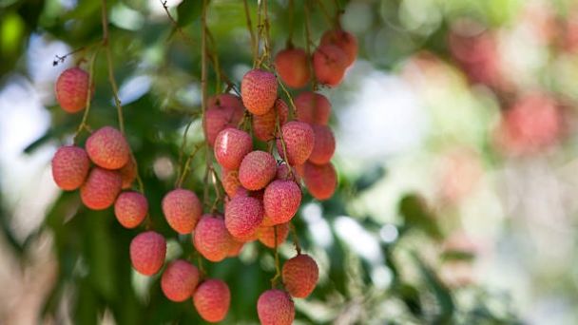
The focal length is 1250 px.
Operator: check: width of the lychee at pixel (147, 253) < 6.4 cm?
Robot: Yes
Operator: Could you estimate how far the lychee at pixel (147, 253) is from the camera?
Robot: 105.2 cm
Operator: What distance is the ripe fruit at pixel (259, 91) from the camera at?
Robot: 93.8 cm
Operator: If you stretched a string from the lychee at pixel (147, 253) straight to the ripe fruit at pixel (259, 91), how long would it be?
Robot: 19.8 cm
